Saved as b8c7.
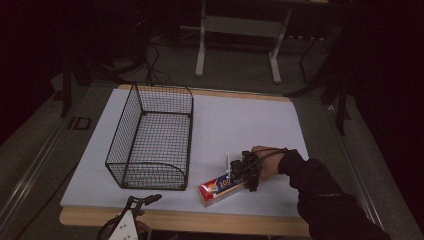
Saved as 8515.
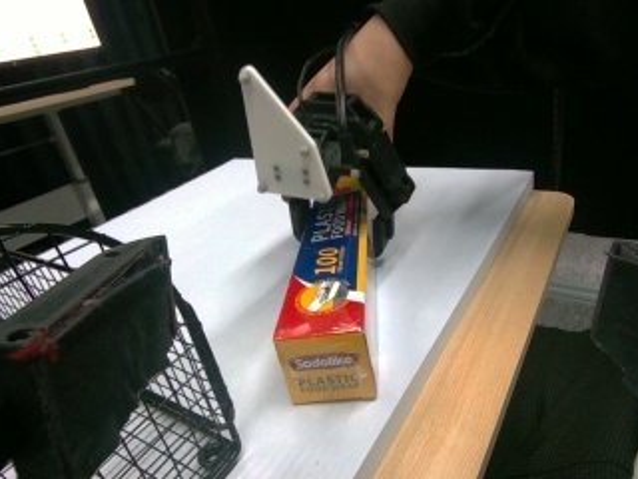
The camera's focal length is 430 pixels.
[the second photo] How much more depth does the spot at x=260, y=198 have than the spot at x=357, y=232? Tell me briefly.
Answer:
About 10.0 inches further away.
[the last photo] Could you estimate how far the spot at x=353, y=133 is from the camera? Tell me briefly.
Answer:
Somewhere near 12.2 inches.
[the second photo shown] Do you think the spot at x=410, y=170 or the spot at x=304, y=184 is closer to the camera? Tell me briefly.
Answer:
The spot at x=304, y=184, it seems.
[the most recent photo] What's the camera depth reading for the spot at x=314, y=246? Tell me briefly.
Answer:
Around 12.8 inches.
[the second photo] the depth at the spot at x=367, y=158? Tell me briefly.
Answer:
Its depth is about 12.7 inches.
